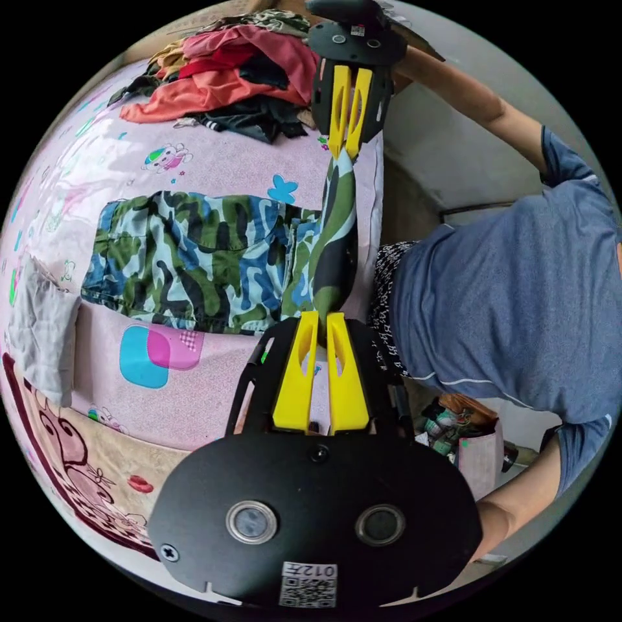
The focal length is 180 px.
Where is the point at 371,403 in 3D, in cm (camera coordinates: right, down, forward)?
(2.4, 3.6, 6.7)

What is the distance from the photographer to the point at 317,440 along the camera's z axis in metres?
0.05

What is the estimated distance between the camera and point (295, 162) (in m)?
0.43

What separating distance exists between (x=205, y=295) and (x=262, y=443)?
359 millimetres

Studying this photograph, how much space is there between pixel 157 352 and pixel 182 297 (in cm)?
14.4

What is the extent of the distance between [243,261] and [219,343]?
0.19 m

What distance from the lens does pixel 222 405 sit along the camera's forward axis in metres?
0.38

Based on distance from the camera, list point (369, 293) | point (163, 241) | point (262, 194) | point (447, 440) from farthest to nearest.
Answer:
point (447, 440) → point (369, 293) → point (262, 194) → point (163, 241)

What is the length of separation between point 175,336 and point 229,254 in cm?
21.5

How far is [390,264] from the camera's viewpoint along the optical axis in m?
0.46

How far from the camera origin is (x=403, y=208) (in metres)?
1.66

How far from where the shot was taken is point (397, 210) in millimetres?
1608

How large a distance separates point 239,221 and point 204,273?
132 millimetres

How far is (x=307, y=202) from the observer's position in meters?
0.45

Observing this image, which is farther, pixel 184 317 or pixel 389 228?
pixel 389 228

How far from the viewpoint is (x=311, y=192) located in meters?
0.45

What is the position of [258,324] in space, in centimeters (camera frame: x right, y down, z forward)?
(-11.4, 1.7, 37.7)

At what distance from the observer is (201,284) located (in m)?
0.33

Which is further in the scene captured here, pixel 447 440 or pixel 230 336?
pixel 447 440

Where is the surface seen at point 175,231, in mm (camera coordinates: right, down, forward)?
(-287, -177, 293)

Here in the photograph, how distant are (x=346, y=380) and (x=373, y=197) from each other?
26.06 inches

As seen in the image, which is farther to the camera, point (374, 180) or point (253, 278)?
point (374, 180)

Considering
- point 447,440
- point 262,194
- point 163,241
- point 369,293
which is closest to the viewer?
point 163,241
